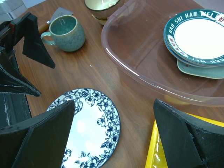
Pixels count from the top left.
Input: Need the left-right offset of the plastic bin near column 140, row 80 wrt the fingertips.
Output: Approximately 4.6 cm right.
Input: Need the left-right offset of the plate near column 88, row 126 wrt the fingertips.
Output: Approximately 7.0 cm left.
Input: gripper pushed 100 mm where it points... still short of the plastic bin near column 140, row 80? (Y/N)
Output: N
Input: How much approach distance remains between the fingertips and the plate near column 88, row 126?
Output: Looks like 7.0 cm.
